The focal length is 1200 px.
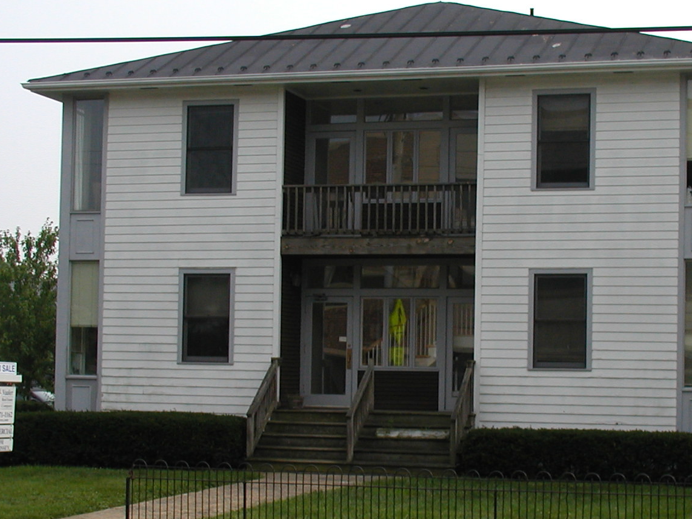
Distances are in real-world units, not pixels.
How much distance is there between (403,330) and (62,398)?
725 centimetres

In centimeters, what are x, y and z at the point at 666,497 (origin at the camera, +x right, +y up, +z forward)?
(445, -330, 1625)

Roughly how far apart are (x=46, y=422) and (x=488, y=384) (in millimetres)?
8614

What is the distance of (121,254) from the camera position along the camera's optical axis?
25110mm

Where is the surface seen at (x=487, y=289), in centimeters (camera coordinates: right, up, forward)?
(271, -57, 2287)

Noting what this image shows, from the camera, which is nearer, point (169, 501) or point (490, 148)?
point (169, 501)

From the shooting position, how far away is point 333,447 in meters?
22.2

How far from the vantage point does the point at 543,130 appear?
23.0 m

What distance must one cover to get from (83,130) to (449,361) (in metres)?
9.11

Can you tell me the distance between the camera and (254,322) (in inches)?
951

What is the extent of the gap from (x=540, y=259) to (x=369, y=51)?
5616mm

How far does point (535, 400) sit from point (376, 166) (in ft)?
20.7

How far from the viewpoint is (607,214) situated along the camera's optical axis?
22362 millimetres

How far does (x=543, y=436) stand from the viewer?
2073cm

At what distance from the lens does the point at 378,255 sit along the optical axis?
2362 centimetres

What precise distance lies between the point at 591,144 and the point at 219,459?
9.17 m

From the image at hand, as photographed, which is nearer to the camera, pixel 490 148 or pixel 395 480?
pixel 395 480

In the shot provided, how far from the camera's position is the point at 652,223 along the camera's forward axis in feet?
72.4

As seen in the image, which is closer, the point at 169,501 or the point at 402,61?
the point at 169,501

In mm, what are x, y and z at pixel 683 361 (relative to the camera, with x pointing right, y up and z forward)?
(6220, -1873, 21709)

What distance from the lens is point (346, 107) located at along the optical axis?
84.9 ft
